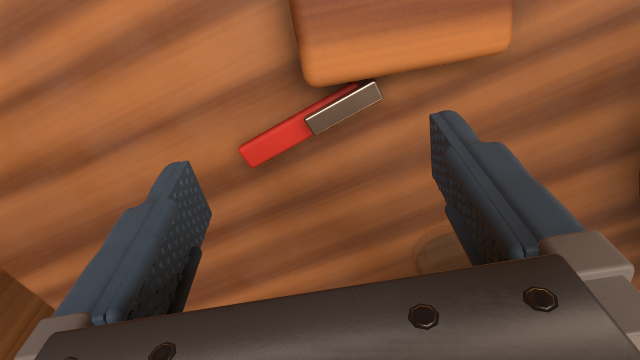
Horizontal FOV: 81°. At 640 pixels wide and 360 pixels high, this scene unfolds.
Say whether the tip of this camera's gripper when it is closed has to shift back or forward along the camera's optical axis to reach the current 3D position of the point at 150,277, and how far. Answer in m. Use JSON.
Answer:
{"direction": "back", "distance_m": 0.045}

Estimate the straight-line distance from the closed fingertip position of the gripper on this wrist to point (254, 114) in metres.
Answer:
0.11

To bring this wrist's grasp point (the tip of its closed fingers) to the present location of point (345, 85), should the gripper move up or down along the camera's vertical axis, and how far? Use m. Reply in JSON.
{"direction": "up", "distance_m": 0.054}

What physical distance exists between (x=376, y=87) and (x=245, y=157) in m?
0.10

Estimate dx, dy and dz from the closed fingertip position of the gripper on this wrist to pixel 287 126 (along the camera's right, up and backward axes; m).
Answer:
(-0.018, 0.029, -0.088)

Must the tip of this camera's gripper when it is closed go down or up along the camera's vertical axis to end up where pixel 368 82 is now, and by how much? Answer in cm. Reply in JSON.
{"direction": "up", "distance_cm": 5.3}

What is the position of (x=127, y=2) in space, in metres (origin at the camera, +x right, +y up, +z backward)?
(-0.105, 0.097, -0.206)

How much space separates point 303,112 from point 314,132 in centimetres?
1.5

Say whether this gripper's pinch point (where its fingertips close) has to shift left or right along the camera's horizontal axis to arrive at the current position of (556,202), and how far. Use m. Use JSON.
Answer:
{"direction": "right", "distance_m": 0.058}

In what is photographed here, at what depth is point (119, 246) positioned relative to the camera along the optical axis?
4.24 inches

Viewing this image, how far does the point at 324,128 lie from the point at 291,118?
2.2 cm

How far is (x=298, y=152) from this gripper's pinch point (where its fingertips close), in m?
0.11

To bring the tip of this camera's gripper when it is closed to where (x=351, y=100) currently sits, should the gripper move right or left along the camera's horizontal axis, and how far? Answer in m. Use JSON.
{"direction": "right", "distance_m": 0.022}

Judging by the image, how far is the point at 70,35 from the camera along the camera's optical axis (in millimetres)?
213

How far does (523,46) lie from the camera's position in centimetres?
23.3

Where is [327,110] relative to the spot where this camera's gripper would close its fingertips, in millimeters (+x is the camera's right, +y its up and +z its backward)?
(7, 37, -78)

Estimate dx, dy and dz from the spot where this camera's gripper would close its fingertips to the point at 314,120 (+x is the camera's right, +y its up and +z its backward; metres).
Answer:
(-0.001, 0.032, -0.081)

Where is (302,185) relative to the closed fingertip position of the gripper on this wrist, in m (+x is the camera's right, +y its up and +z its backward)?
(-0.010, -0.009, -0.122)

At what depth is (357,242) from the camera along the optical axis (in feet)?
1.01

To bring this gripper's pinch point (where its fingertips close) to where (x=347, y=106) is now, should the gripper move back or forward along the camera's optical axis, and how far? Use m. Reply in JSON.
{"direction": "forward", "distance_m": 0.077}
